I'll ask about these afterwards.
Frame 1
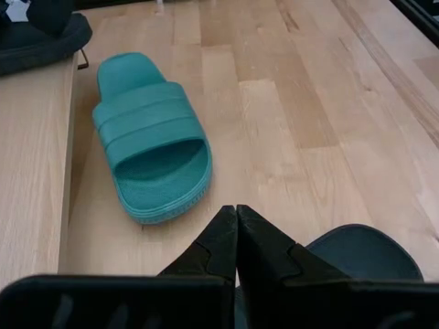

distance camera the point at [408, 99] 359mm
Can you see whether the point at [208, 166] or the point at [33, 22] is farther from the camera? the point at [33, 22]
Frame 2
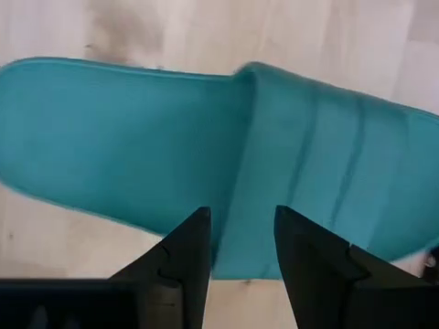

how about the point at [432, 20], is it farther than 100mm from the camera yes
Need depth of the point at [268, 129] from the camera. 113mm
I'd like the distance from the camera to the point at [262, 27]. 169mm
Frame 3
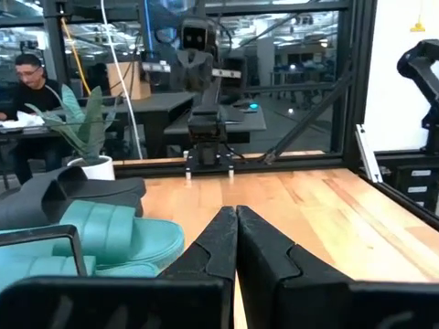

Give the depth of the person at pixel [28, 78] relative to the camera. 2150mm
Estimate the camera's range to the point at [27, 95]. 2176mm
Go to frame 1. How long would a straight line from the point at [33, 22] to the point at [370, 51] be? 442mm
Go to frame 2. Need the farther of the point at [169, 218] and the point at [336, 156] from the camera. the point at [169, 218]
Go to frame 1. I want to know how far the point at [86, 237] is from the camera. 273mm
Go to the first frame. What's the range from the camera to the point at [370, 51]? 429mm
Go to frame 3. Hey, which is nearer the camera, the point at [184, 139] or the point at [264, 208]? the point at [264, 208]
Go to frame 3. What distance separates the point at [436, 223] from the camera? 487mm
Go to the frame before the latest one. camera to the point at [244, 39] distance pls 169mm
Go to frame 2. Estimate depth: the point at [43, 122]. 142mm
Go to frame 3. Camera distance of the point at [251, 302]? 82mm
